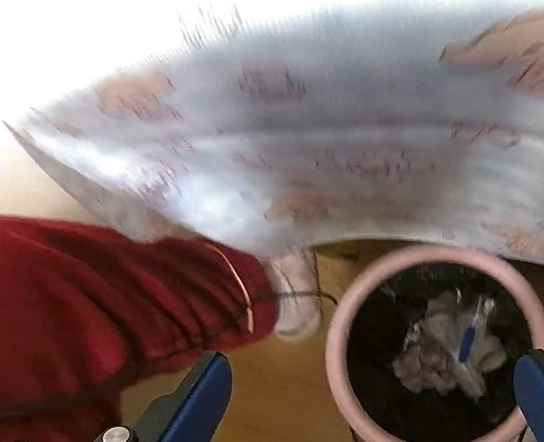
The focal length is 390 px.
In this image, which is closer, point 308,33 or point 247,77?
point 308,33

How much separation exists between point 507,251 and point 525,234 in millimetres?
39

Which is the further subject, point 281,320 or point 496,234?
point 281,320

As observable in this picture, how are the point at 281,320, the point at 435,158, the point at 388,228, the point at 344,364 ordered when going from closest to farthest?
1. the point at 435,158
2. the point at 388,228
3. the point at 344,364
4. the point at 281,320

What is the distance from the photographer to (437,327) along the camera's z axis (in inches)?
16.21

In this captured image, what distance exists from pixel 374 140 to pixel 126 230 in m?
0.29

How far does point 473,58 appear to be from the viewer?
69mm

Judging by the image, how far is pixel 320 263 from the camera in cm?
57.9

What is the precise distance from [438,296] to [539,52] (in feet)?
1.34

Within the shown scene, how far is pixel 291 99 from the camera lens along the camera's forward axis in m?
0.11

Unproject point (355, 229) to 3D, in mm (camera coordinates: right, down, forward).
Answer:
(53, 5, 246)

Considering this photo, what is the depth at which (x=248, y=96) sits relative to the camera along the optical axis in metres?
0.11

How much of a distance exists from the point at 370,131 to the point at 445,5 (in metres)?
0.06

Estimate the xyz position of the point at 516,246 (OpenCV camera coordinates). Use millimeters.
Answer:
(123, 12, 168)

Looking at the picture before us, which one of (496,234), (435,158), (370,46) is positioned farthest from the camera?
(496,234)

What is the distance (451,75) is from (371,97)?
2.5cm

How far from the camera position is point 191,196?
0.758 ft

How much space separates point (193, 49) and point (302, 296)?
1.569ft

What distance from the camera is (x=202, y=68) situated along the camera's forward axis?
0.10 m

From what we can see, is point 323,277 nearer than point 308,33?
No

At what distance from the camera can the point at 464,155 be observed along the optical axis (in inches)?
4.41

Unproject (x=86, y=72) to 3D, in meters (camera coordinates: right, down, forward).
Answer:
(-0.071, -0.053, 0.123)

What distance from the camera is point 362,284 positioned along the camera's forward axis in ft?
1.01
